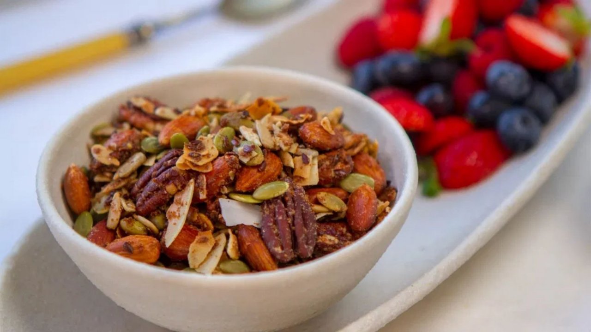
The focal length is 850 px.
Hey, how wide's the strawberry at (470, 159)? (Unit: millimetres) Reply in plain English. From the image, the width of the strawberry at (470, 159) is estimated at 22 millimetres.
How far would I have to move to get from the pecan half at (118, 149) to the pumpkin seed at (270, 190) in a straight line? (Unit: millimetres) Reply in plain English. The pecan half at (118, 149) and the pumpkin seed at (270, 190) sit about 63 millimetres from each other.
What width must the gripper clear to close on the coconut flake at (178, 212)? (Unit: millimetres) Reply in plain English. The estimated width of the coconut flake at (178, 212) is 6 millimetres.
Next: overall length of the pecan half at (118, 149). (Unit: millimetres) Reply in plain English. The estimate for the length of the pecan half at (118, 149) is 22 millimetres.
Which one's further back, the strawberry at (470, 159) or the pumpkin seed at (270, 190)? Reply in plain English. Given the strawberry at (470, 159) and the pumpkin seed at (270, 190), the farther one from the lens is the strawberry.
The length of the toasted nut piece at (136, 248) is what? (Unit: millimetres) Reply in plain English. The maximum extent of the toasted nut piece at (136, 248) is roughly 17 millimetres.
